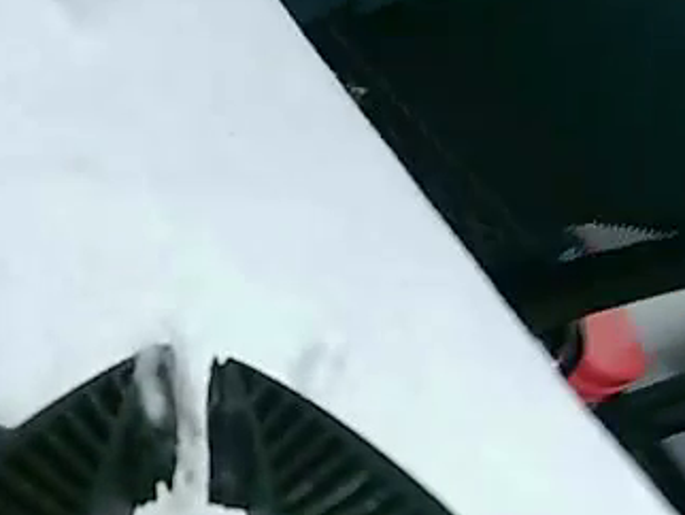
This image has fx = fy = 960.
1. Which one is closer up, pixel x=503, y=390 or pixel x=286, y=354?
pixel x=286, y=354
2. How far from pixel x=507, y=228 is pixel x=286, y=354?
15.5 inches
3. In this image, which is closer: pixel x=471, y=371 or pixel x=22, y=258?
pixel x=22, y=258
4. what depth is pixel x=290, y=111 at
12.3 inches
